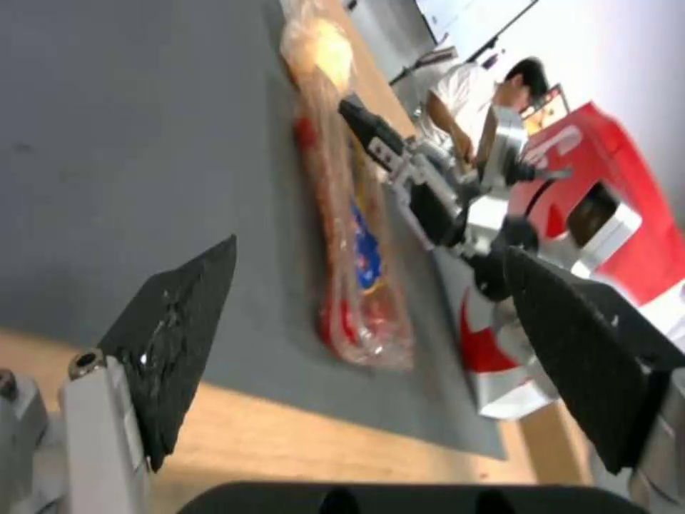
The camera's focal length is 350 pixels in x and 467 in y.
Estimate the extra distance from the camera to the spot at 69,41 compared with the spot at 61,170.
2.3 cm.
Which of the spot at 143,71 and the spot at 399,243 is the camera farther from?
The spot at 399,243.
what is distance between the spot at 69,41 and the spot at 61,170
5.8 cm.
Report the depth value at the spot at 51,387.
11.8 cm.
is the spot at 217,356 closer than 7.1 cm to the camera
No.
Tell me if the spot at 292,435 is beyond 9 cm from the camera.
Yes.
